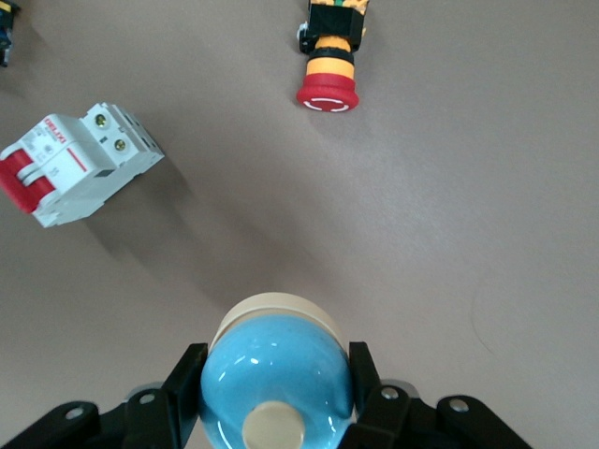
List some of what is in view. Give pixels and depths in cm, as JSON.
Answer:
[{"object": "blue bell", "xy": [277, 375], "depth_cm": 11.9}]

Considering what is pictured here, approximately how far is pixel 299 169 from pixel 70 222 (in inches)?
6.68

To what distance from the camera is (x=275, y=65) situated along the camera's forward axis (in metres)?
0.238

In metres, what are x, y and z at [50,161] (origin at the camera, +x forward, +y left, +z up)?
(0.187, 0.131, 0.034)

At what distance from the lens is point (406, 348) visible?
0.267 m

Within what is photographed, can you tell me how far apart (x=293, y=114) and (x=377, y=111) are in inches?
2.21

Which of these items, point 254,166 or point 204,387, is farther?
point 254,166

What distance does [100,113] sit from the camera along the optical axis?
0.204 m

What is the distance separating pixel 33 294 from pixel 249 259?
166mm

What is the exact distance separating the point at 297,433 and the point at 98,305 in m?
0.216

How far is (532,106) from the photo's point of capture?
0.778 ft

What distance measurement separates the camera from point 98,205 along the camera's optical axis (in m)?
0.250

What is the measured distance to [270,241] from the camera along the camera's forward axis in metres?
0.257

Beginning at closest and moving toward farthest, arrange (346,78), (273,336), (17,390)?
(273,336)
(346,78)
(17,390)

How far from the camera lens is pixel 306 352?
12.4 centimetres

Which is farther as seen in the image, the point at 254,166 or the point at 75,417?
the point at 254,166

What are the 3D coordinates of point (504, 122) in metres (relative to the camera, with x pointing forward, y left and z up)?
(0.239, -0.135, 0.069)

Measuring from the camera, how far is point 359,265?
0.258m
